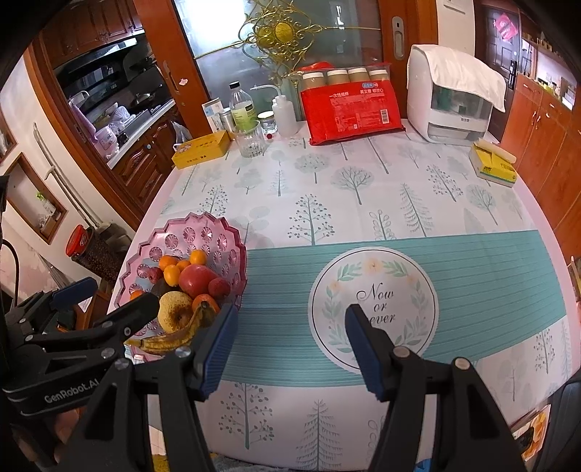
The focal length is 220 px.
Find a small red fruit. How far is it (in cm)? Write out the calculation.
Location: (218, 287)
Edges: (211, 280), (226, 296)
Apparent size = √((226 − 211)² + (296 − 280)²) = 22 px
True size ≈ 3.2 cm
Depth = focal length × true size ÷ apparent size = 220 × 3.2 ÷ 22 = 32.0 cm
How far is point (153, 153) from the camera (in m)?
1.34
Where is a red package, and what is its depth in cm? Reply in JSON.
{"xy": [340, 112], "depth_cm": 47.9}
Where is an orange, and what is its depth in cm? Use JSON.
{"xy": [198, 256], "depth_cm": 35.9}
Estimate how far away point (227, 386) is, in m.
0.27
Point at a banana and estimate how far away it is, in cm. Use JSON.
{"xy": [160, 345], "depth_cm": 23.7}
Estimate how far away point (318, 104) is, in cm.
46.6
